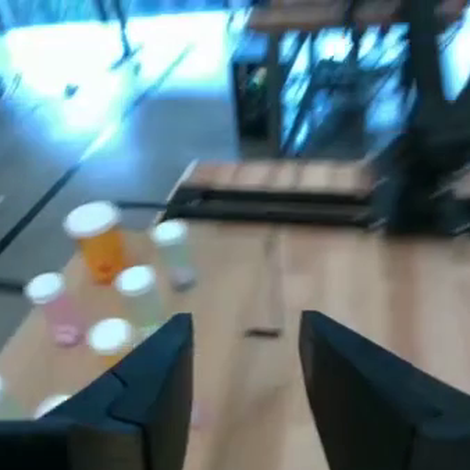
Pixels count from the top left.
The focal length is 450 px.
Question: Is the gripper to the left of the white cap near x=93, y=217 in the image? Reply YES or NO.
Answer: NO

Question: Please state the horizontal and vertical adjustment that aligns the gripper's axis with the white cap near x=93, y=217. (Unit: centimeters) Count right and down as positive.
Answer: (-10.7, 4.8)

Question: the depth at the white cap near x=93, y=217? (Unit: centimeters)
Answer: 39.0

